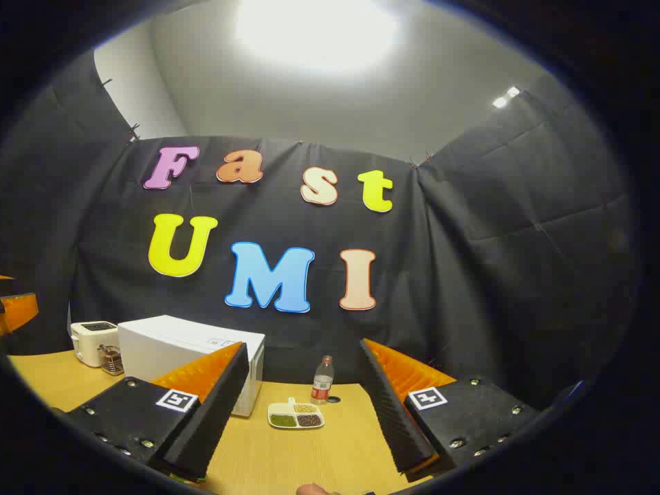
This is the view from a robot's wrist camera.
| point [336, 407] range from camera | 21.6 inches. |
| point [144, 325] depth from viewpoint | 18.0 inches. |
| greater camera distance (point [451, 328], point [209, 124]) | Point [209, 124]. |
